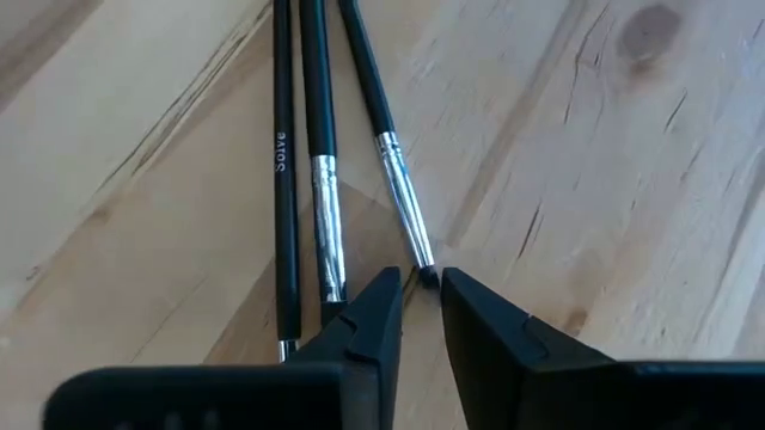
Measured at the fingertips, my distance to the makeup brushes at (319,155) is 4.6 cm.
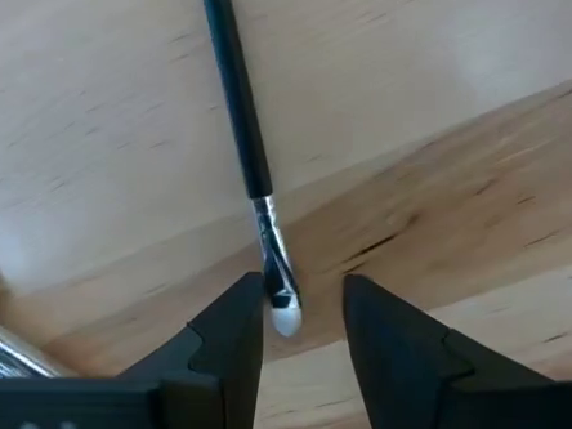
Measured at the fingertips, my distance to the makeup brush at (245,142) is 4.4 cm.
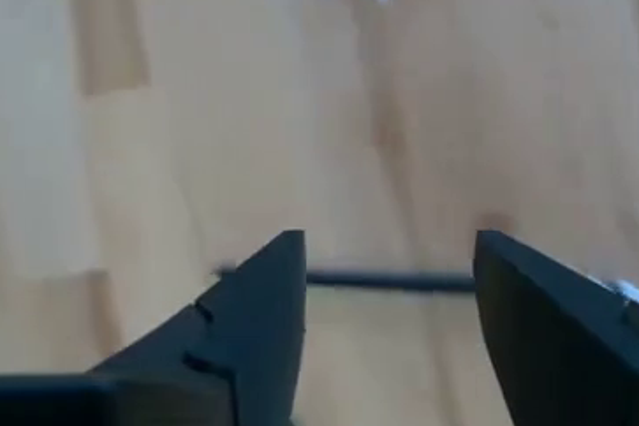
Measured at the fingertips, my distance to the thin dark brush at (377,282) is 11.2 cm.
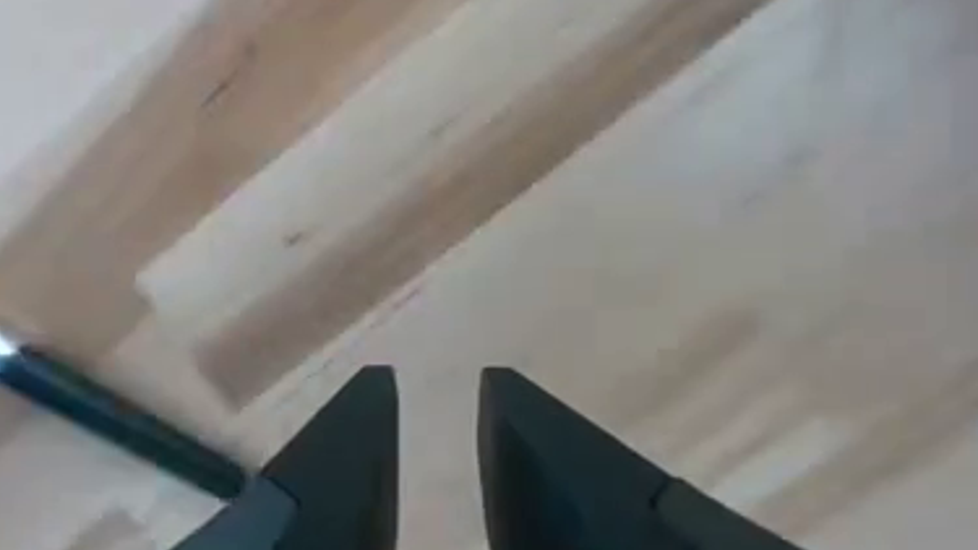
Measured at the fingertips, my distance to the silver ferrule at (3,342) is 15.5 cm.
